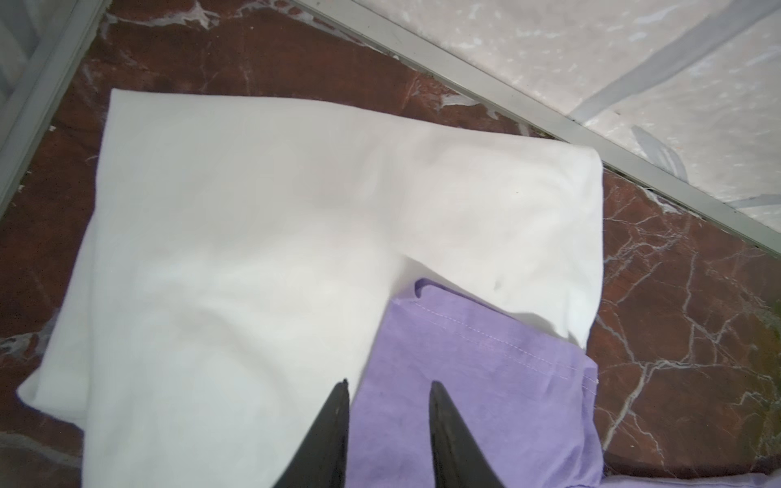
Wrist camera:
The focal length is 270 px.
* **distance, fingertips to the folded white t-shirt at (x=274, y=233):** 3.8 inches
